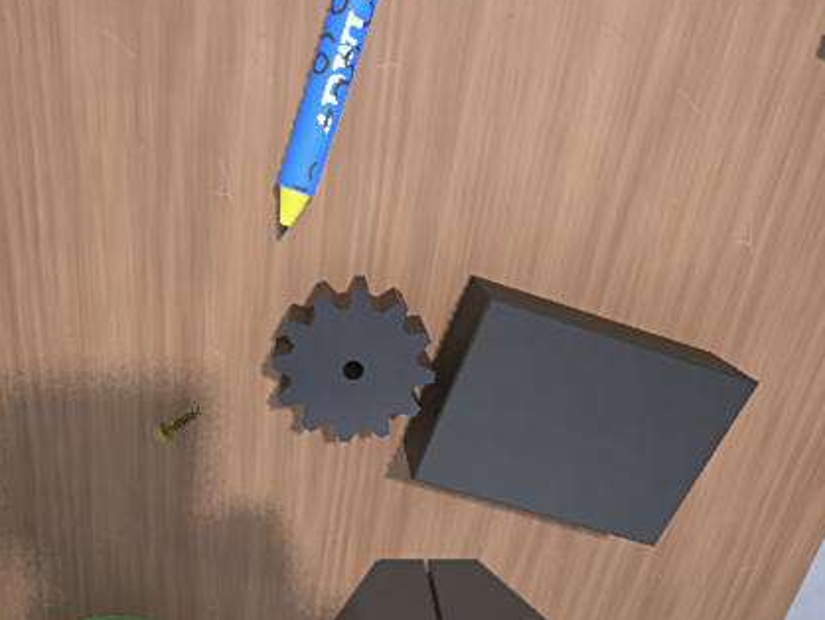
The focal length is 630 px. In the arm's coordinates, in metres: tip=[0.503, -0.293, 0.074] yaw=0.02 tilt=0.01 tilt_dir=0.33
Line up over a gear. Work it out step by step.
Gear: at (352, 340)
Spot straight below the gripper: (371, 315)
Gap right in the picture: about -0.005 m
Gap up in the picture: about -0.007 m
Picture right, in the arm's axes = (cos(yaw), sin(yaw)) = (cos(0.02), sin(0.02)) = (1.000, 0.020)
Picture up, in the arm's axes = (-sin(yaw), cos(yaw)) = (-0.020, 1.000)
Move = gap right * picture right + gap up * picture up = -0.005 * (1.000, 0.020) + (-0.007) * (-0.020, 1.000) = (-0.005, -0.007) m
New position = tip + move = (0.503, -0.293) + (-0.005, -0.007) = (0.498, -0.300) m
Distance to move = sqrt((-0.005)^2 + (-0.007)^2) = 0.009 m
Lined up to begin with (within 0.02 m)? 0.009 < 0.02, so yes
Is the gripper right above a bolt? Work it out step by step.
Bolt: at (168, 431)
Spot straight below the gripper: (371, 315)
Gap right in the picture: about -0.068 m
Gap up in the picture: about -0.044 m
Picture right, in the arm's axes = (cos(yaw), sin(yaw)) = (cos(0.02), sin(0.02)) = (1.000, 0.020)
Picture up, in the arm's axes = (-sin(yaw), cos(yaw)) = (-0.020, 1.000)
Move = gap right * picture right + gap up * picture up = -0.068 * (1.000, 0.020) + (-0.044) * (-0.020, 1.000) = (-0.067, -0.045) m
New position = tip + move = (0.503, -0.293) + (-0.067, -0.045) = (0.436, -0.338) m
Distance to move = sqrt((-0.067)^2 + (-0.045)^2) = 0.081 m
Lined up (within 0.02 m)? 0.081 >= 0.02, so no
